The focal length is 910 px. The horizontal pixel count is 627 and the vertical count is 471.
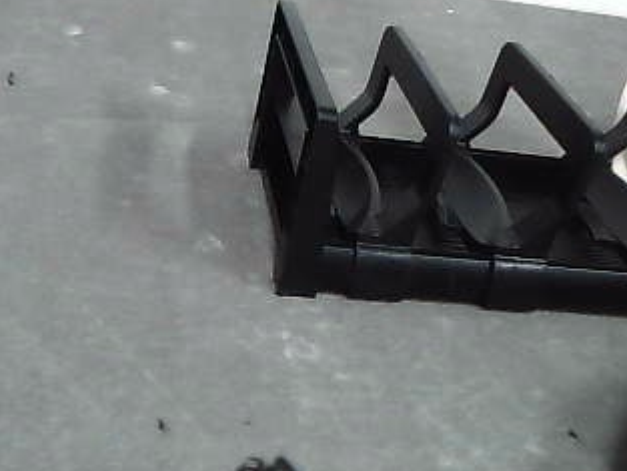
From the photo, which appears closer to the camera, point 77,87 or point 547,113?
point 547,113

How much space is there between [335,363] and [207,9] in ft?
1.178

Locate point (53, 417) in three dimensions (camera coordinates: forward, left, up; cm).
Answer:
(27.6, 8.1, -5.7)

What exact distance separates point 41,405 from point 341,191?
0.546ft

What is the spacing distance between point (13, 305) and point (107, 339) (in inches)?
1.45

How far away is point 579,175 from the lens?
0.459 meters

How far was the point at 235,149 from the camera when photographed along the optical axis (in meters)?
0.455

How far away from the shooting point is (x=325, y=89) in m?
0.336

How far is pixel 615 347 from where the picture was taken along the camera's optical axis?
377 mm

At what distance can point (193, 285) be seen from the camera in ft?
1.150

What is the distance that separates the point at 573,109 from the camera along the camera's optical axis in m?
0.388

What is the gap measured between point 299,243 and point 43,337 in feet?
0.340

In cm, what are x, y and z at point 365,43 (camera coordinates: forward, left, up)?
(62.7, -3.5, 12.9)

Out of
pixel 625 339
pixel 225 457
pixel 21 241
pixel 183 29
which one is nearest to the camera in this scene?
pixel 225 457

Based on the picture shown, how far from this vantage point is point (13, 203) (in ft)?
1.218

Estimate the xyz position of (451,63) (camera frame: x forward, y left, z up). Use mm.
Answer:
(626, -92, 115)

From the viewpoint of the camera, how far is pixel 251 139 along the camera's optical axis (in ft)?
1.489

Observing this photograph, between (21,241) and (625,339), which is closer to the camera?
(21,241)

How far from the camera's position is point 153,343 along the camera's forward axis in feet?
1.038

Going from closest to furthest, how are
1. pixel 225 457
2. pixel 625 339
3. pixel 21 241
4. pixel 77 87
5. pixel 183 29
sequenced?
pixel 225 457 → pixel 21 241 → pixel 625 339 → pixel 77 87 → pixel 183 29

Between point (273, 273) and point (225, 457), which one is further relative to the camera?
point (273, 273)

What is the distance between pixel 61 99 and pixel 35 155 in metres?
0.062

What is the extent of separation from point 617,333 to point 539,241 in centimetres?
5.0
